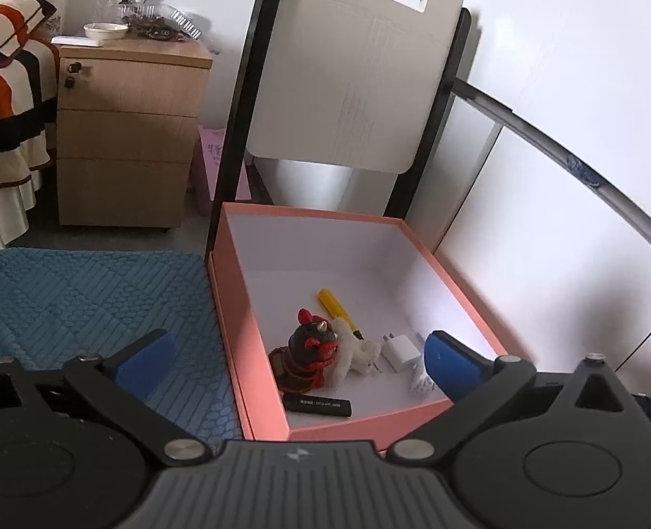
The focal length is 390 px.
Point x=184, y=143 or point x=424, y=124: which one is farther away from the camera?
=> point x=184, y=143
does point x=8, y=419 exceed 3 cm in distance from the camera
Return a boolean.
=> True
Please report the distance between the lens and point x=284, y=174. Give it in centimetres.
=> 129.6
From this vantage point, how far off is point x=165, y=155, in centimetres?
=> 98.4
